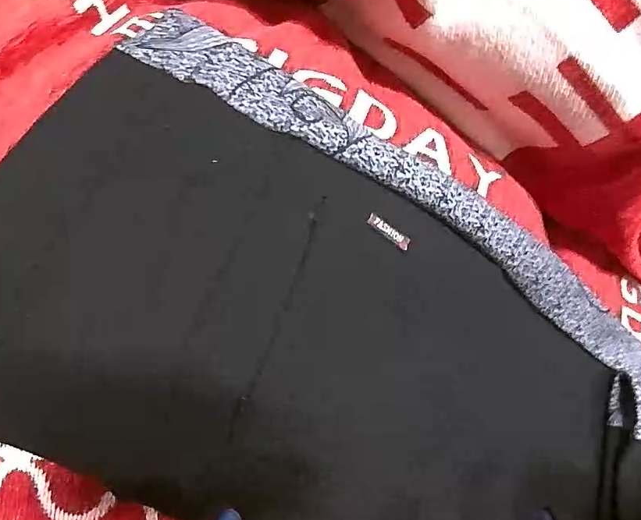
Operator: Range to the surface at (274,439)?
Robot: I'd estimate 16.1 cm.
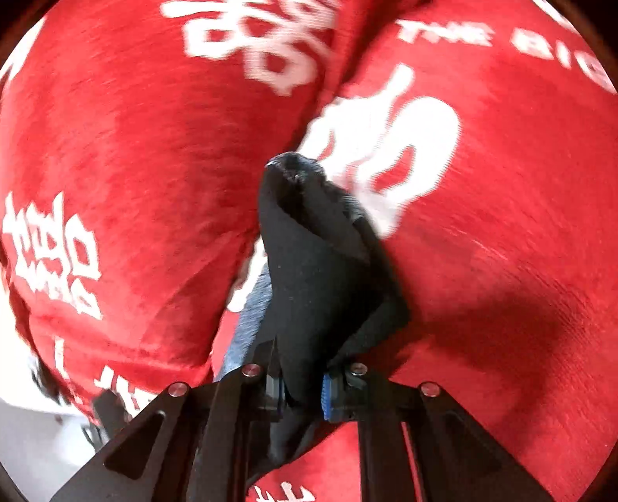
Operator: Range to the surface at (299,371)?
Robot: I'd estimate 7.8 cm.
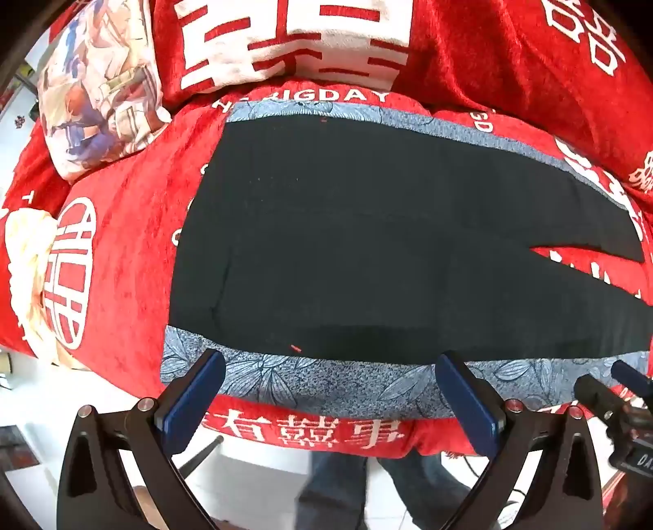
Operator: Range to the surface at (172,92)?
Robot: I'd estimate 24.4 cm.
